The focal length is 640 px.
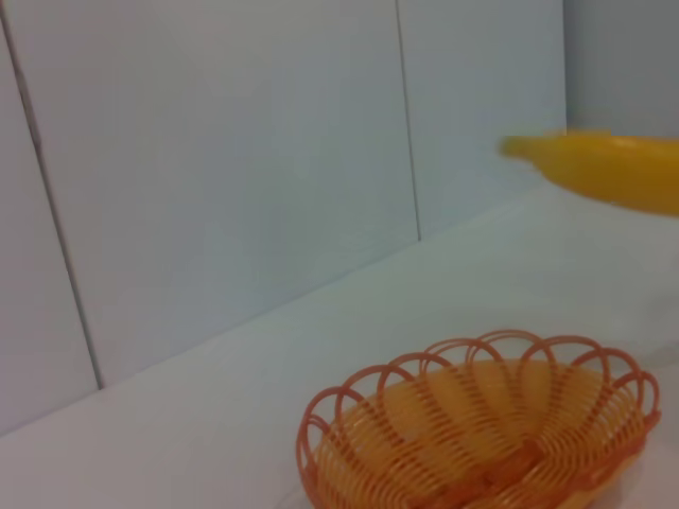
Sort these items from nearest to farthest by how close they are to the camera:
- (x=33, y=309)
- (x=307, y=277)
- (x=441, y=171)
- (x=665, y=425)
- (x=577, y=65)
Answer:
(x=665, y=425), (x=33, y=309), (x=307, y=277), (x=441, y=171), (x=577, y=65)

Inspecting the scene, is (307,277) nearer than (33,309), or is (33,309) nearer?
(33,309)

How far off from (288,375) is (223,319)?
111 millimetres

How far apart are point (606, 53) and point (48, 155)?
28.24 inches

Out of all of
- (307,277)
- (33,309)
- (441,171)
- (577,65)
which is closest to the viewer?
(33,309)

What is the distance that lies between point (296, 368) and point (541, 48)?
58.1 cm

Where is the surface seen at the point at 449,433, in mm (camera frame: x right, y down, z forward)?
(60, 90, 333)

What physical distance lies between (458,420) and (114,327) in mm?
266

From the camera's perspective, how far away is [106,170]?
450mm

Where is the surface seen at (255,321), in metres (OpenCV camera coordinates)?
(-0.067, 0.056, 0.563)

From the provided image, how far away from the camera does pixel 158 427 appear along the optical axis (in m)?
0.415

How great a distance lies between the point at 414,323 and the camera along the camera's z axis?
1.688 ft

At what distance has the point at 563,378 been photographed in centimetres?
34.0

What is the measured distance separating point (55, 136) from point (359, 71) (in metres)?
0.291

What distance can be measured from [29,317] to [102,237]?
0.235ft

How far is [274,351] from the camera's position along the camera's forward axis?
0.499 meters

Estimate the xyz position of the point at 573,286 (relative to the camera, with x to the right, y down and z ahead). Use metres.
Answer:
(0.202, 0.025, 0.546)

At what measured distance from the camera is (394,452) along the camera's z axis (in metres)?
0.319

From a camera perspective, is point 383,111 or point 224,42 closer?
point 224,42

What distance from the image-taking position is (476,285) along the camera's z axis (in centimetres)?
57.5

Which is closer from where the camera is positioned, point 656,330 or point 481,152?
point 656,330

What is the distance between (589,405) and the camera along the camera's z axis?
32.6 cm

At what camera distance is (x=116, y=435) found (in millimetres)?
413
